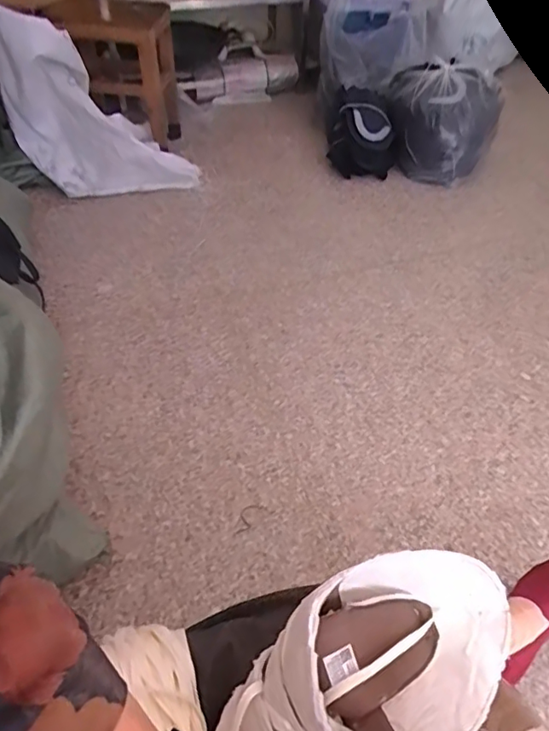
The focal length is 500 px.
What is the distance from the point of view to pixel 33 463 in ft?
1.847

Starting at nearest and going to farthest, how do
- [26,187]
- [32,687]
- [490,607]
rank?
[32,687] → [490,607] → [26,187]

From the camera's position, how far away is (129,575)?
2.694ft

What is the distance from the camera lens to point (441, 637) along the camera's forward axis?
0.415 meters

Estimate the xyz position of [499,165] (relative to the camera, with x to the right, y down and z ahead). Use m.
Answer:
(0.742, -0.661, 1.667)

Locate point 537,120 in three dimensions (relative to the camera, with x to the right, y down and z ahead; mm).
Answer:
(1004, -936, 1927)

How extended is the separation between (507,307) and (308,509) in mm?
733

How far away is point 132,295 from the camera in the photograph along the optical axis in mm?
1148

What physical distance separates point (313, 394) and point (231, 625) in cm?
60.5

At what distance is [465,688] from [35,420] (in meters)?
0.463

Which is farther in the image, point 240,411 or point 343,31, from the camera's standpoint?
point 343,31

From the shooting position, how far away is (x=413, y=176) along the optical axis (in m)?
1.538

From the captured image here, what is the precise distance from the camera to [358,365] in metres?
1.100

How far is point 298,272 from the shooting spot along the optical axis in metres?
1.241

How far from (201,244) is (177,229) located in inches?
2.78

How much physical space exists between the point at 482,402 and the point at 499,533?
284 millimetres

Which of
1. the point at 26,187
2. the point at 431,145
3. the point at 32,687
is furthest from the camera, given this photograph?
the point at 431,145

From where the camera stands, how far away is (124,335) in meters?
1.098

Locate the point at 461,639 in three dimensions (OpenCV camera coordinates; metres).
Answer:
(0.153, 0.224, 0.411)

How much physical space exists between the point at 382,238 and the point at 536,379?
53.5 centimetres

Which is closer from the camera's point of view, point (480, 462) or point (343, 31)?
point (480, 462)

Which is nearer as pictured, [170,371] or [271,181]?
[170,371]

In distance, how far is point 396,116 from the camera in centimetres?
150.6
